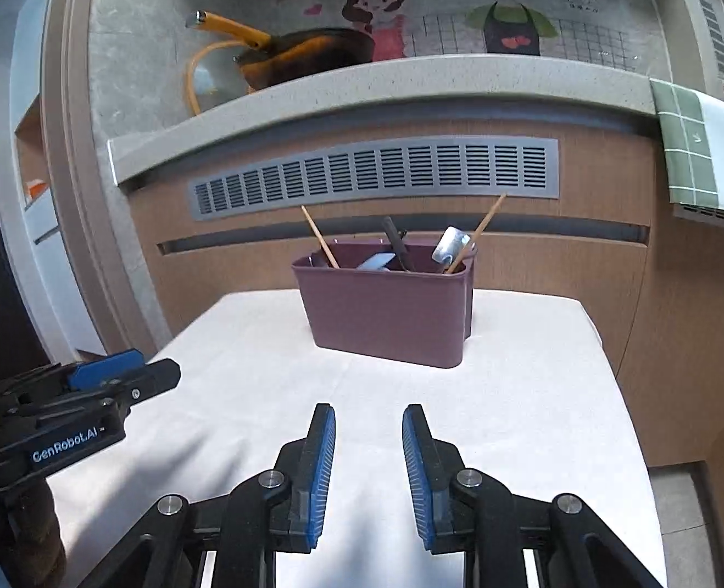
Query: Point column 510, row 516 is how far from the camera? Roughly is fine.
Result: 0.06m.
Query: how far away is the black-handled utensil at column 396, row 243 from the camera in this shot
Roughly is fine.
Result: 0.35m.
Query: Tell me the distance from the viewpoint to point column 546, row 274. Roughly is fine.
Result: 0.42m.
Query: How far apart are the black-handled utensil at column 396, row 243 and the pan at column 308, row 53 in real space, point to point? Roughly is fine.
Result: 0.48m.
